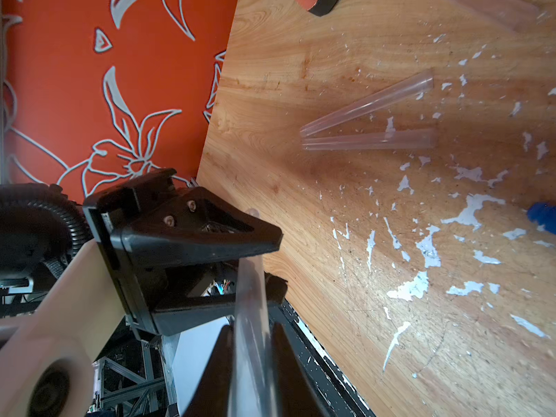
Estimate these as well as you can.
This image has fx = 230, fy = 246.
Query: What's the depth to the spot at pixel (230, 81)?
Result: 52.4 centimeters or so.
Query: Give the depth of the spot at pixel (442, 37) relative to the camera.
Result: Its depth is about 21.2 centimeters.
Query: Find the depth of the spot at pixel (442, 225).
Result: The depth is 20.2 centimeters.
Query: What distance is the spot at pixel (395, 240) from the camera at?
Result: I'd estimate 22.7 centimeters.
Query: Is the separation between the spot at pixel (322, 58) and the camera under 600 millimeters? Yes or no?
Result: Yes
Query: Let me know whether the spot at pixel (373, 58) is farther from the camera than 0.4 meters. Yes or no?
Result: No
